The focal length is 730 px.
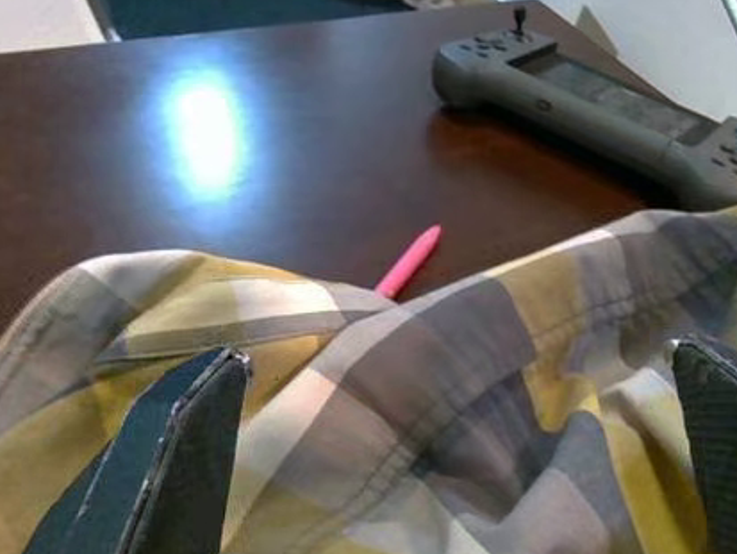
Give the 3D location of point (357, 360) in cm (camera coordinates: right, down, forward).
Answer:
(-0.3, 2.7, 23.7)

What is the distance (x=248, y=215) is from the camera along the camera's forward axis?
0.398m

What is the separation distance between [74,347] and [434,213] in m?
0.217

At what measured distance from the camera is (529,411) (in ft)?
0.761

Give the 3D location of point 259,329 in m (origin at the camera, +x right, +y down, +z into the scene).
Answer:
(-0.036, 0.017, 0.243)

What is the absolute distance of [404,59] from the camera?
1.779ft

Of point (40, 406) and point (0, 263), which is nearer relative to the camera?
point (40, 406)

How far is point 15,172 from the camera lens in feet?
1.376

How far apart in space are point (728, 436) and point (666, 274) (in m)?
0.220

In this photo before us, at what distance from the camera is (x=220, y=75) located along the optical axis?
1.669 feet

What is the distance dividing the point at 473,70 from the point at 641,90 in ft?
0.410

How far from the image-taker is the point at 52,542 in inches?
2.86

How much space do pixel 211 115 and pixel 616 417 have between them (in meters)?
0.334

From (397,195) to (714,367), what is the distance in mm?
326

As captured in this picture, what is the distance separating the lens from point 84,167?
0.424m

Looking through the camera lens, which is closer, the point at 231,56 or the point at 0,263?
the point at 0,263

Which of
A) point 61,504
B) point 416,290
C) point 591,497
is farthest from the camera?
point 416,290

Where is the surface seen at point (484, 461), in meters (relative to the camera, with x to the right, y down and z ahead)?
(0.035, 0.056, 0.215)

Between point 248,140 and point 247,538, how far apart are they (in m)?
0.292

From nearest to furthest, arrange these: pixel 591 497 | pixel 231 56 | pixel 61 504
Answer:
1. pixel 61 504
2. pixel 591 497
3. pixel 231 56

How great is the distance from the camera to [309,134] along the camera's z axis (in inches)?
18.13

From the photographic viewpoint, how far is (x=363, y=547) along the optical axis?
7.86 inches

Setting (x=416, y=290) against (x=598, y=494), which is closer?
(x=598, y=494)
